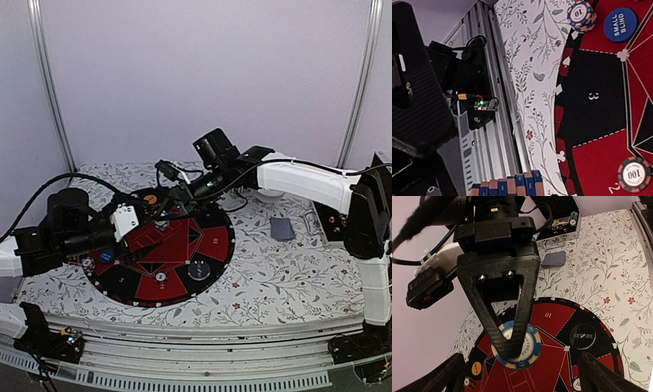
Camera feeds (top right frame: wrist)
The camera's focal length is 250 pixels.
Q1. Can you tell how far the blue small-blind chip at (620,24) is from the camera (mm)? Roughly is fine. Return JSON.
A1. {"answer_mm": 298}

Q2. What's the depth of point (547,122) in this frame (mm)? Roughly is fine. Return JSON.
A2. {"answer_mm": 359}

Q3. Which is closer to the camera if you compare point (507,98) and point (585,6)? Return JSON.
A3. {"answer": "point (585,6)"}

Q4. Please tell me whether point (459,163) or point (500,133) is farther from the camera. Return JSON.
A4. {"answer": "point (459,163)"}

Q5. Using depth, how far is the white-faced chip at (582,13) from the blue small-blind chip at (620,24) (mm)? Roughly is fine. Return JSON.
A5. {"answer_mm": 57}

